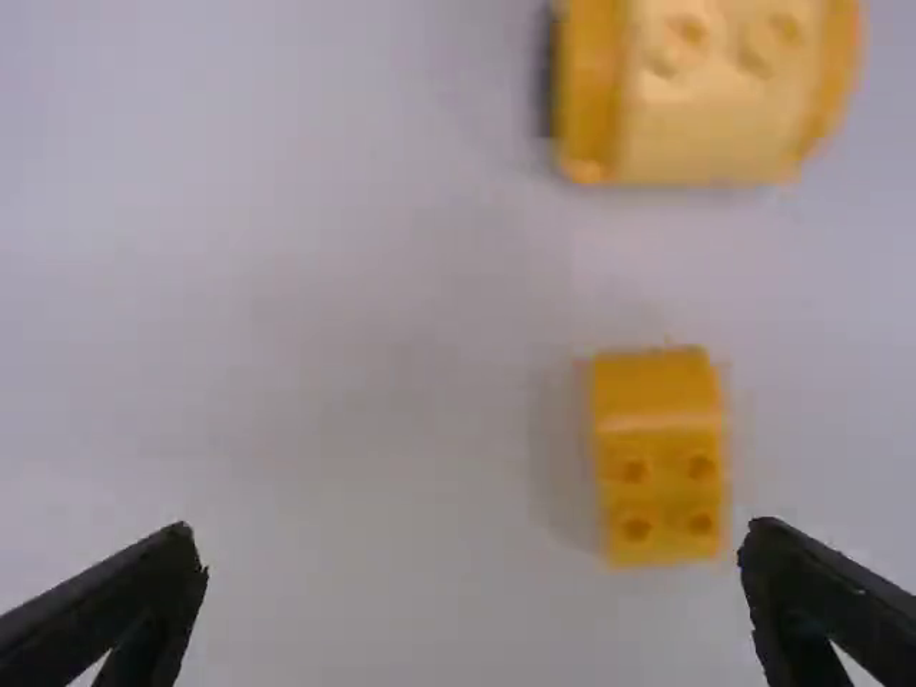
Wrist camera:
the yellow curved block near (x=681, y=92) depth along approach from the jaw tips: 38 mm
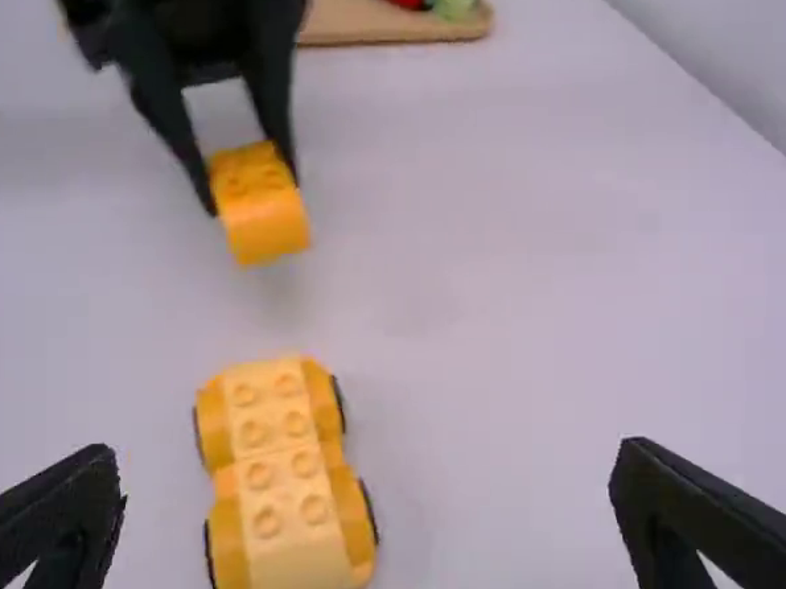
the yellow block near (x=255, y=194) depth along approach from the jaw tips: 129 mm
